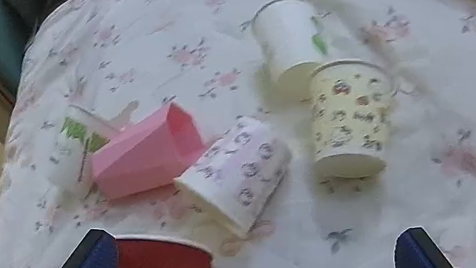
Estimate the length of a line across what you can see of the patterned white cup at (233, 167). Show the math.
Actual span ≈ 5.6 cm
Edges: (212, 145), (266, 201)
Span in pixels = √((266 - 212)² + (201 - 145)²) = 78 px
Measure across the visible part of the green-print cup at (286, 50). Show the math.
Actual span ≈ 5.8 cm
Edges: (264, 59), (324, 36)
Span in pixels = √((324 - 264)² + (59 - 36)²) = 64 px
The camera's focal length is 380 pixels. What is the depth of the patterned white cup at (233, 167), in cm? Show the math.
Depth = focal length × actual span / span in pixels = 380 × 5.6 / 78 = 27.3 cm
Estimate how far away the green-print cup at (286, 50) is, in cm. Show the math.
Depth = focal length × actual span / span in pixels = 380 × 5.8 / 64 = 34.4 cm
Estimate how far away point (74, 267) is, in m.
0.09
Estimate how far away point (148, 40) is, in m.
0.51
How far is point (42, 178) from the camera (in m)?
0.41
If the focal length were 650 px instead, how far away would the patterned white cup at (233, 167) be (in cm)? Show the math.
Depth = focal length × actual span / span in pixels = 650 × 5.6 / 78 = 46.7 cm
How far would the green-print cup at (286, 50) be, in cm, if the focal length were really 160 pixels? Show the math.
Depth = focal length × actual span / span in pixels = 160 × 5.8 / 64 = 14.5 cm
